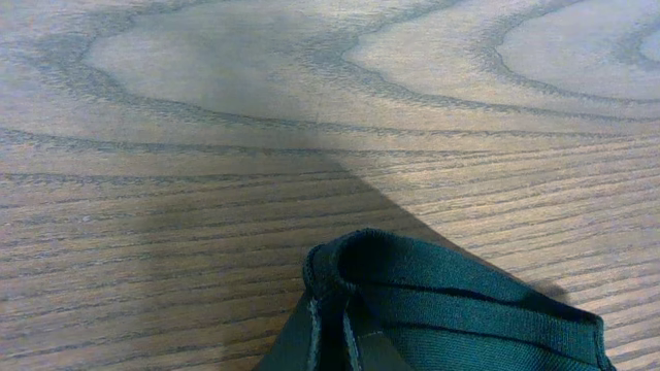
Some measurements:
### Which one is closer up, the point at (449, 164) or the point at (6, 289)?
the point at (6, 289)

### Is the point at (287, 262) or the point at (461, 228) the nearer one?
the point at (287, 262)

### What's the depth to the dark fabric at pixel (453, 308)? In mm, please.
134 mm

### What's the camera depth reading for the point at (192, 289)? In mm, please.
120 mm

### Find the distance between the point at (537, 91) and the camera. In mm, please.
186 mm

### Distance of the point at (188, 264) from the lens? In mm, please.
122 mm

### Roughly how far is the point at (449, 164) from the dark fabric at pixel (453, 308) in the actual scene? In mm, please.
65 mm

